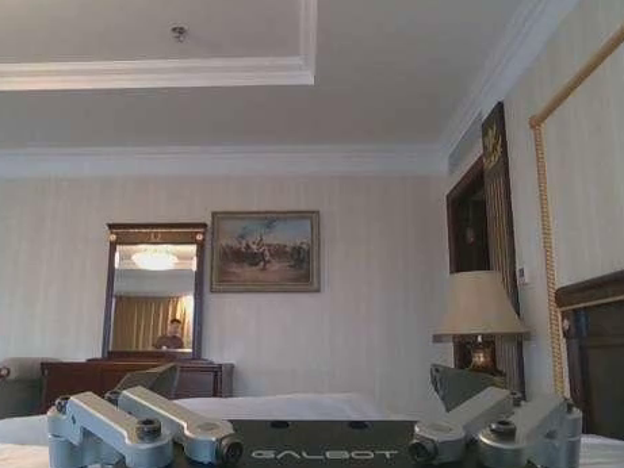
**Question:** What distance separates the point at (111, 238) from the camera?
**Answer:** 12.1 feet

**Question:** hey which is further back, the point at (280, 176) or the point at (493, 49)
**Answer:** the point at (280, 176)

**Question:** Is the point at (349, 409) less than 8 feet out from the lens?
**Answer:** yes

**Question:** what's the real distance the point at (280, 176) to the point at (16, 409)
**Answer:** 7.6 feet

**Question:** Find the real distance, not the image one, between the point at (493, 49) and the point at (95, 16).
**Answer:** 6.5 feet

**Question:** Now find how far the point at (485, 134) is from the point at (349, 409).
**Answer:** 6.9 feet

